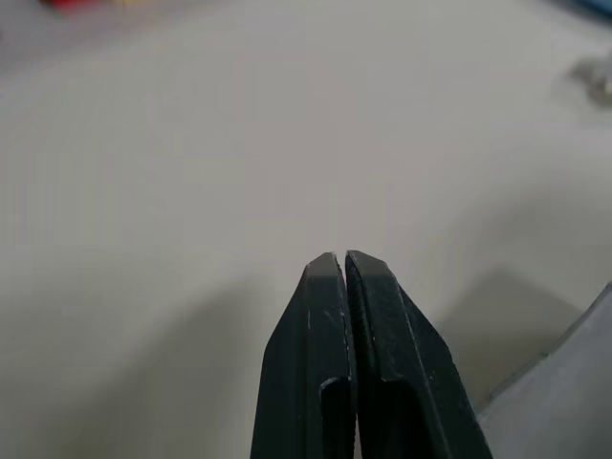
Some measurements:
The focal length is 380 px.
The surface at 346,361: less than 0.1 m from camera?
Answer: Yes
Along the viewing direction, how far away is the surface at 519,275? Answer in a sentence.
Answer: Its depth is about 0.154 m.
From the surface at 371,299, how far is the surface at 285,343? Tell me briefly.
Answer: About 0.018 m, straight-line.
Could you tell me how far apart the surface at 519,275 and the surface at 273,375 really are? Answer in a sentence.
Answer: They're about 0.131 m apart.
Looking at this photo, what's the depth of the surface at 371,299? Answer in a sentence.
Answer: I'd estimate 0.071 m.
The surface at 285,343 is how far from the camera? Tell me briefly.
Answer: Looks like 0.066 m.
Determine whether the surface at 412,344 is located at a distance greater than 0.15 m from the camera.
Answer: No
